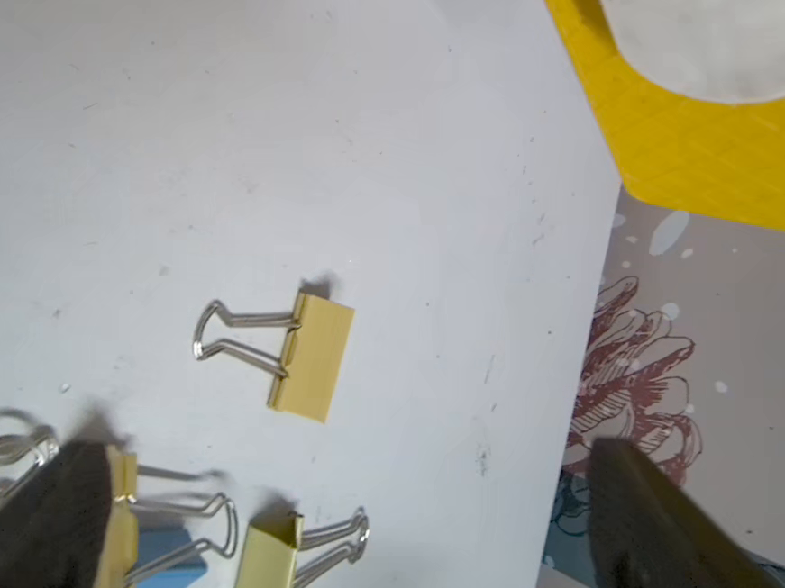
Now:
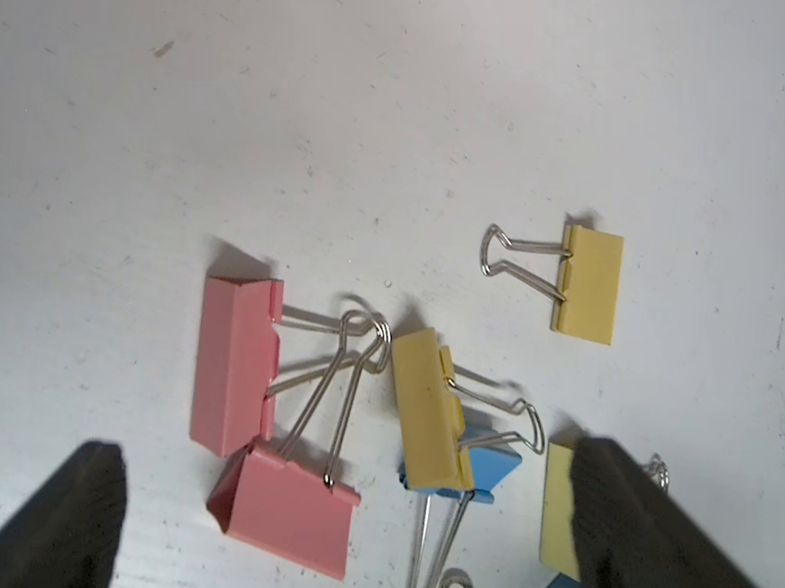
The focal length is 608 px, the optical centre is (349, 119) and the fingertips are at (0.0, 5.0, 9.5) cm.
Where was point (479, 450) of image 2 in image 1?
[154, 578]
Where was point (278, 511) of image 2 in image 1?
out of view
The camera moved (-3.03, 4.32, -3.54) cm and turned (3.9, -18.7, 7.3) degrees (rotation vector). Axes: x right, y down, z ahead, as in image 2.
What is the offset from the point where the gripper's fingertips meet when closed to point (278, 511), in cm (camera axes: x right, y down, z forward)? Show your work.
Match in image 1: out of view, so can't triangulate
Depth ≈ 20.7 cm
Right of the camera ≈ -2.4 cm
Down from the camera ≈ 12.5 cm
From the fingertips = (right, down, depth) - fingertips = (-2.4, 12.5, 20.7) - (0.0, 5.0, 9.5) = (-2.4, 7.5, 11.2) cm
Would closing now pinch that exact spot? no
